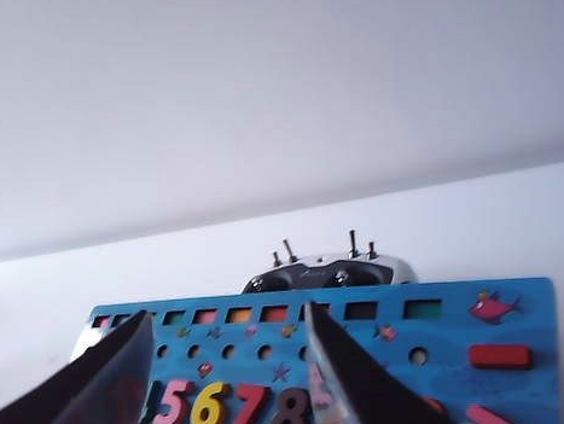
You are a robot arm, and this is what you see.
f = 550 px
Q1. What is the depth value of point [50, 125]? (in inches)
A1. Approximately 32.4 in

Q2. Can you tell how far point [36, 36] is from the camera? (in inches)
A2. Approximately 29.0 in

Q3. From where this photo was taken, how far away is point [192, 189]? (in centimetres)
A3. Approximately 82.3 cm

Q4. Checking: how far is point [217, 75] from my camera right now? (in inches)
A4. Approximately 27.1 in

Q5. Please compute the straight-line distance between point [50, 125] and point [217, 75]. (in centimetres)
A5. Approximately 30.5 cm

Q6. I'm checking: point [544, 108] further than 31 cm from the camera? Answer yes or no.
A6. Yes

